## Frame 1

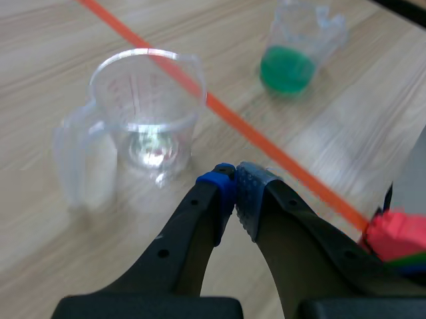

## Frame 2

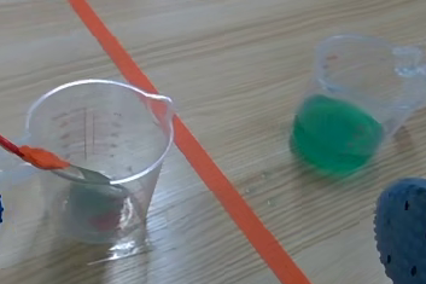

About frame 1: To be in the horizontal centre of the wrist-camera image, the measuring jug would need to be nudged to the right.
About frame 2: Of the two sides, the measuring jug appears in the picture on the right.
